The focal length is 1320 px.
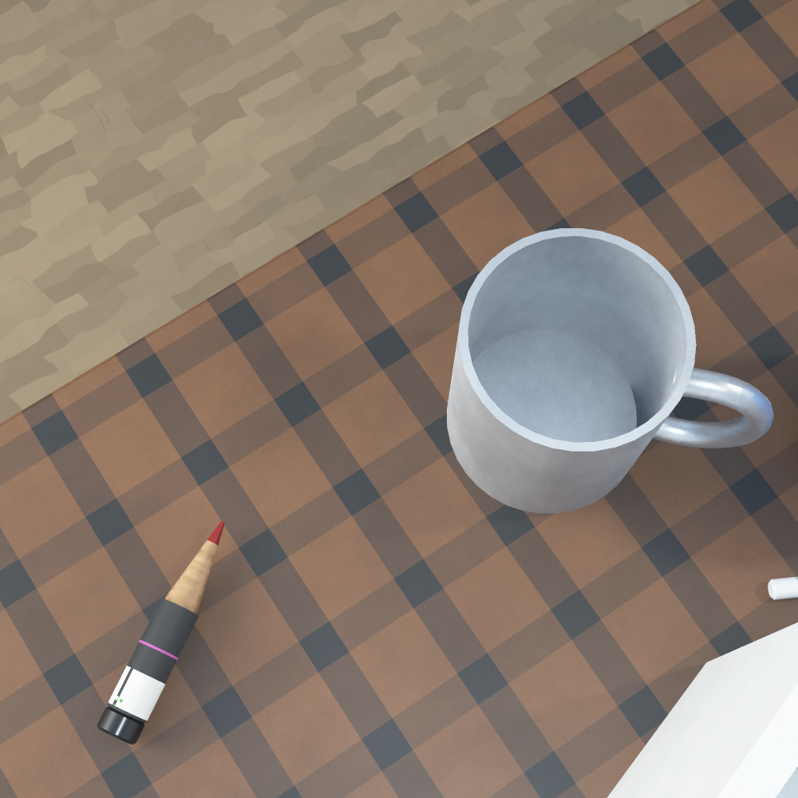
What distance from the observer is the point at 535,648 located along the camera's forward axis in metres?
0.497

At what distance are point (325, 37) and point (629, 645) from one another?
3.627 ft

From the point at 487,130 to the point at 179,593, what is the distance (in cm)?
23.3

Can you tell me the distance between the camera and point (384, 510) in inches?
20.18

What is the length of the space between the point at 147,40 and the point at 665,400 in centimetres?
115.3

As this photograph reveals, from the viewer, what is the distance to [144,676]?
47.8 cm

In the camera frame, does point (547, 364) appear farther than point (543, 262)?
Yes

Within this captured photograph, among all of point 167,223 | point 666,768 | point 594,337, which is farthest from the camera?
point 167,223

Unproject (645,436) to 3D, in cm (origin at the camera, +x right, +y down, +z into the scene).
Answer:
(8.0, 1.2, 42.9)

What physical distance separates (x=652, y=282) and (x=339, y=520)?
0.153 metres

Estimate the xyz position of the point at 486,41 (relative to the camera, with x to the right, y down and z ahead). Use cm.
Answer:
(9.8, -39.8, 147.1)

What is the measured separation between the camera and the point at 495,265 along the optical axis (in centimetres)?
44.0

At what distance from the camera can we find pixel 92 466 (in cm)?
51.7

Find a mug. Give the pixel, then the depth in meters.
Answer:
[579,372], 0.525 meters

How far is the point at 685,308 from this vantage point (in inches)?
17.17

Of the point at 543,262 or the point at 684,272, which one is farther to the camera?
the point at 684,272

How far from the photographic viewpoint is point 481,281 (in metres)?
0.438

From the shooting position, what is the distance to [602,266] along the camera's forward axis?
18.21 inches
